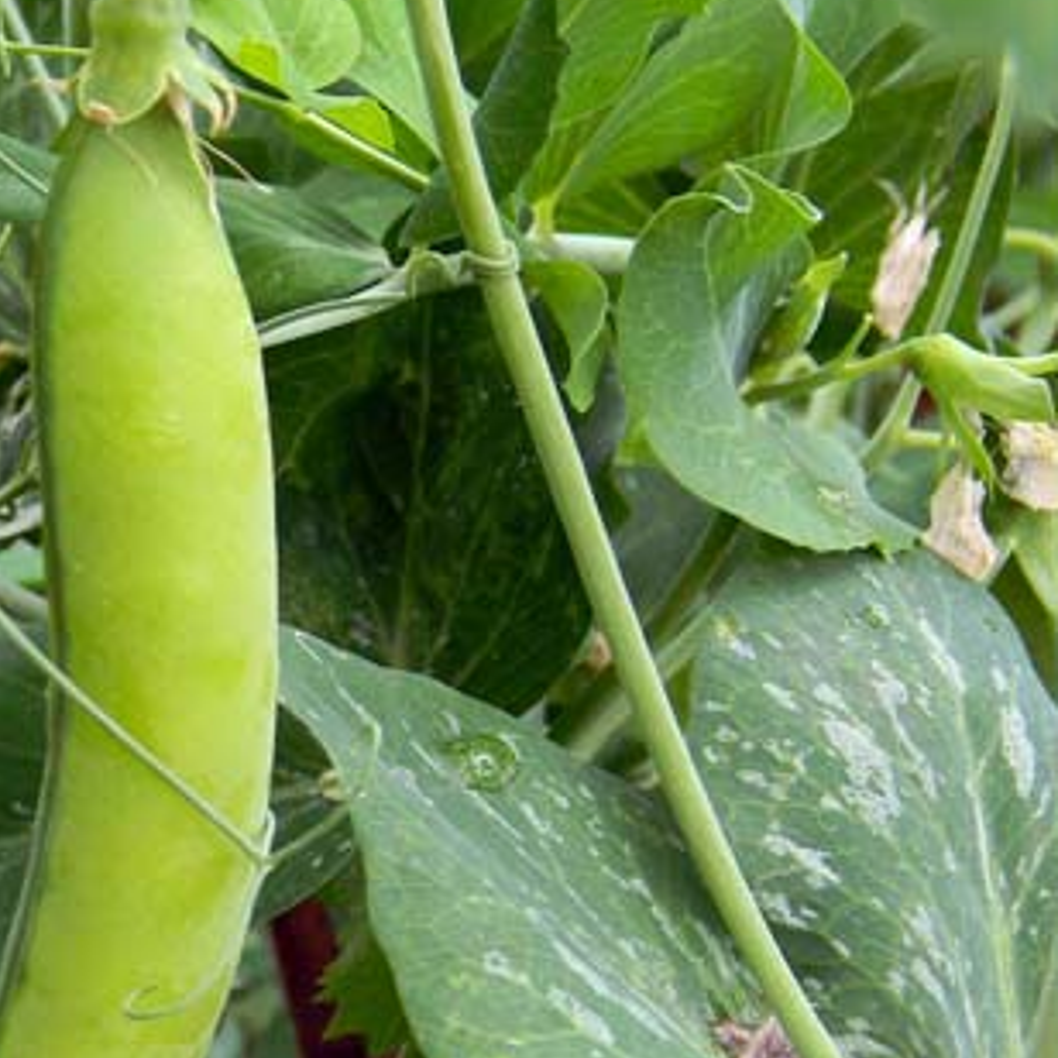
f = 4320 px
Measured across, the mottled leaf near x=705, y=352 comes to 1.8 cm.
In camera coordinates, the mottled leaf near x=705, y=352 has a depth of 34.7 cm.
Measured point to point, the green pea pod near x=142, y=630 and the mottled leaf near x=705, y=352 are 7.3 cm apart.
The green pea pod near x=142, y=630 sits 29.4 cm from the camera.
